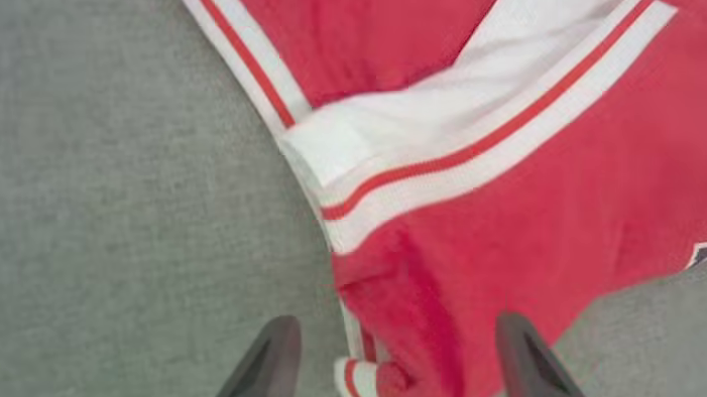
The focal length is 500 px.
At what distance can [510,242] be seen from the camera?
172 millimetres

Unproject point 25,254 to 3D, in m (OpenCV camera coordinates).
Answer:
(-0.103, 0.018, 0.164)

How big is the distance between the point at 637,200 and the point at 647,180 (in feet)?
0.03

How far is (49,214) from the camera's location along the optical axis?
0.17 m

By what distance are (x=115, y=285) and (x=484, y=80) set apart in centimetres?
15.2

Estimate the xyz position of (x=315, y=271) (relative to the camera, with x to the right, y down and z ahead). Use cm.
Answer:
(-1.3, 2.6, 17.5)

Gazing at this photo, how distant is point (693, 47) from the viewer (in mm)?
223

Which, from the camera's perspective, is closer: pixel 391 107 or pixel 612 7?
pixel 391 107

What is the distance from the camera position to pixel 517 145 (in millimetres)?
186

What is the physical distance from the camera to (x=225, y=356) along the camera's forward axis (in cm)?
16.3

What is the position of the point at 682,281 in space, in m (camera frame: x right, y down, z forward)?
(0.152, 0.038, 0.209)

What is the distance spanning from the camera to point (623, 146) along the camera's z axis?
0.20m

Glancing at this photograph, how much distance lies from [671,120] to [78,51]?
0.24 meters

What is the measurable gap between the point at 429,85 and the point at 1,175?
14.8 centimetres

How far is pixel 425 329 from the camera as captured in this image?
0.15 metres

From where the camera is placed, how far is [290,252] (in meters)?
0.18

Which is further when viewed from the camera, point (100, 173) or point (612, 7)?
point (612, 7)

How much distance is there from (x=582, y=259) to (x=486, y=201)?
45 mm

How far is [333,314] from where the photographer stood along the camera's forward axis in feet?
0.56

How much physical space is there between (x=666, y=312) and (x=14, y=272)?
253mm
